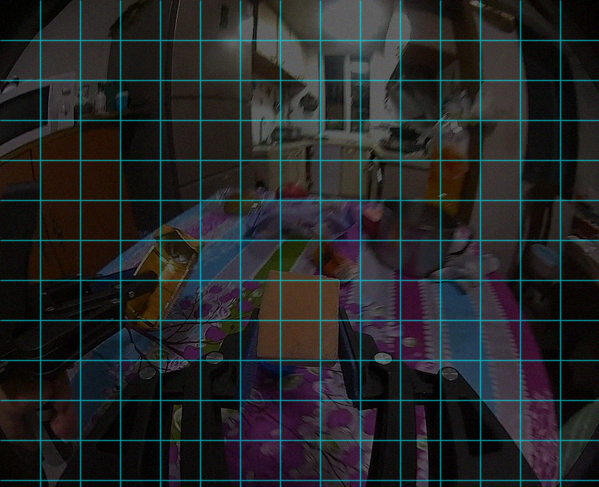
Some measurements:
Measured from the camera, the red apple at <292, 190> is 51.0 centimetres away.
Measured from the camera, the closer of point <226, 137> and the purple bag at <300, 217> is the purple bag at <300, 217>.
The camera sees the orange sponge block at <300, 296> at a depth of 11.0 centimetres.
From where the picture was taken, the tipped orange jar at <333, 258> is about 31.1 centimetres away.
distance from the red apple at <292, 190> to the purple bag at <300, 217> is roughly 14.6 centimetres
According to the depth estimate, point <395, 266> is 33.9 centimetres from the camera.
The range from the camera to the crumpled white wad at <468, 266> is 28.9 centimetres.
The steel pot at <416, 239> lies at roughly 30.0 centimetres from the camera.
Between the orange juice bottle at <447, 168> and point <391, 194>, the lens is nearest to the orange juice bottle at <447, 168>.
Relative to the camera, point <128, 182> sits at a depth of 80.3 centimetres.
